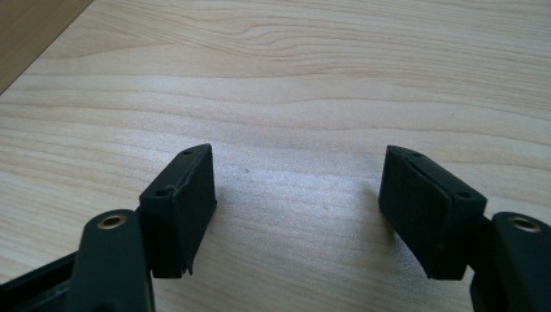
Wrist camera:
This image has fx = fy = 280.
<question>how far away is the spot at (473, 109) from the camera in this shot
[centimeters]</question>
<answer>Approx. 12.8 centimeters</answer>
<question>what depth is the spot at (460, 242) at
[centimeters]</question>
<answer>Approx. 6.6 centimeters</answer>
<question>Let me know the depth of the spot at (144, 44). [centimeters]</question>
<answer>Approx. 14.7 centimeters</answer>
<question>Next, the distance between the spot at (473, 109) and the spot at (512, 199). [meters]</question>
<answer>Approx. 0.043 meters</answer>
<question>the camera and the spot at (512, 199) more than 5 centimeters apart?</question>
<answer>Yes</answer>
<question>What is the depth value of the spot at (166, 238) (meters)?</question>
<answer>Approx. 0.064 meters</answer>
